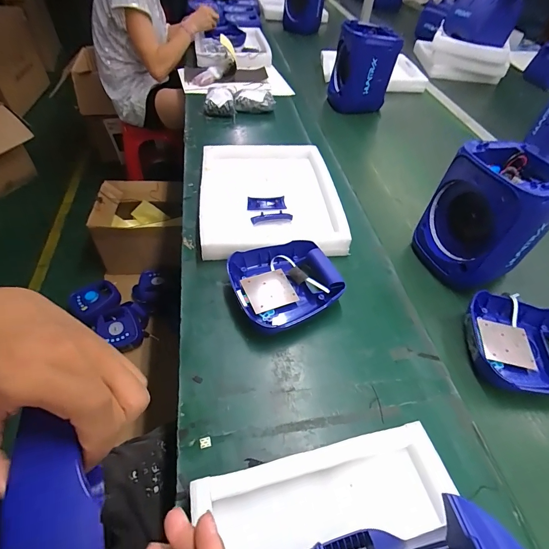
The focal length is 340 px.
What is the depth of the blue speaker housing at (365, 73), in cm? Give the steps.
Opposite edges: (374, 24), (354, 114)
Actual span ≈ 29.4 cm
Span in the image = √((374 − 354)² + (114 − 24)²) = 92 px
Depth = focal length × actual span ÷ span in the image = 340 × 29.4 ÷ 92 = 108.7 cm
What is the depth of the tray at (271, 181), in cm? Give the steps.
Opposite edges: (199, 217), (347, 218)
Actual span ≈ 32.7 cm
Span in the image = √((347 − 199)² + (218 − 217)²) = 148 px
Depth = focal length × actual span ÷ span in the image = 340 × 32.7 ÷ 148 = 75.1 cm
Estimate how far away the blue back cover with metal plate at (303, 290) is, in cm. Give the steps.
Opposite edges: (239, 302), (328, 258)
Actual span ≈ 17.3 cm
Span in the image = √((328 − 239)² + (302 − 258)²) = 99 px
Depth = focal length × actual span ÷ span in the image = 340 × 17.3 ÷ 99 = 59.4 cm
